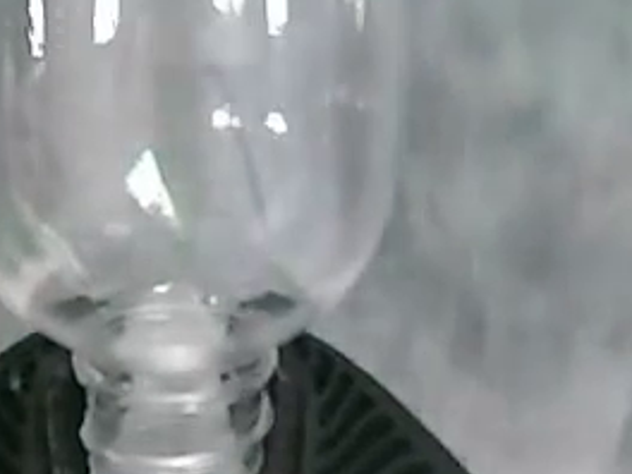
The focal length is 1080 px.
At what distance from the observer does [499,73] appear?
0.478 ft

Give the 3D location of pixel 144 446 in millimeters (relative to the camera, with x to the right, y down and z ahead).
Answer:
(-19, 23, 117)

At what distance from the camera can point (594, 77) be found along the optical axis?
146mm

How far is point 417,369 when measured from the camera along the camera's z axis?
0.175 metres

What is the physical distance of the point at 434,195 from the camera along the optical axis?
15.7cm

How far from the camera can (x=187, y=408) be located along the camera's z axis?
11.8 centimetres

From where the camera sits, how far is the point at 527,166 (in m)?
0.153

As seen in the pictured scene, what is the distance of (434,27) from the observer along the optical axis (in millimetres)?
142

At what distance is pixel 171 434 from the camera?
11.8 cm

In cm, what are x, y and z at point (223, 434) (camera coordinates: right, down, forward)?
(-1.0, 2.2, 12.0)

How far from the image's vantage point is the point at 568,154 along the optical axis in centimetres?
15.2
